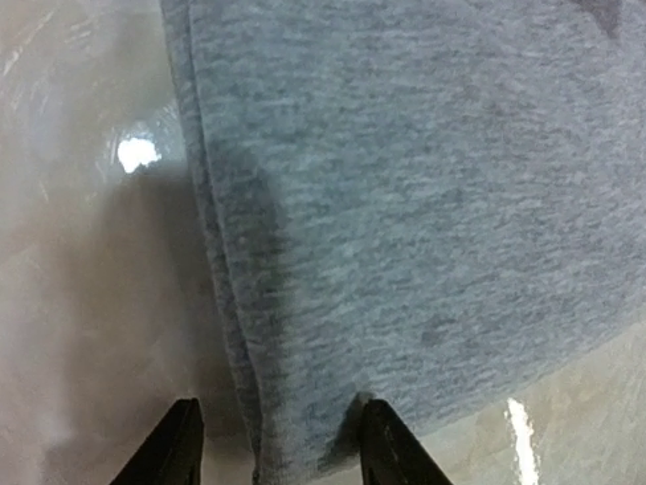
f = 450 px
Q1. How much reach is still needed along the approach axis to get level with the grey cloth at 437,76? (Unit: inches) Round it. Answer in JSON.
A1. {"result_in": 2}

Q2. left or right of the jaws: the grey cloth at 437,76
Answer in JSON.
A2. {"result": "right"}

